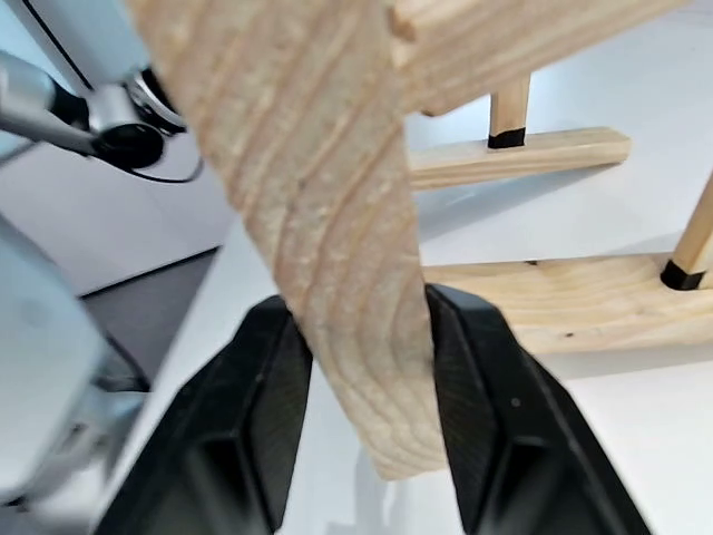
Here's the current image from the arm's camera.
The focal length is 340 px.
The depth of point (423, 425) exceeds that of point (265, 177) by 2 inches.
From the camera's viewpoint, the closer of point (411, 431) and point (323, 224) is point (323, 224).
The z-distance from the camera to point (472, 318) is 3 inches.
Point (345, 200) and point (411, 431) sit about 3 inches from each other.
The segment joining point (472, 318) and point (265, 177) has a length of 2 inches.
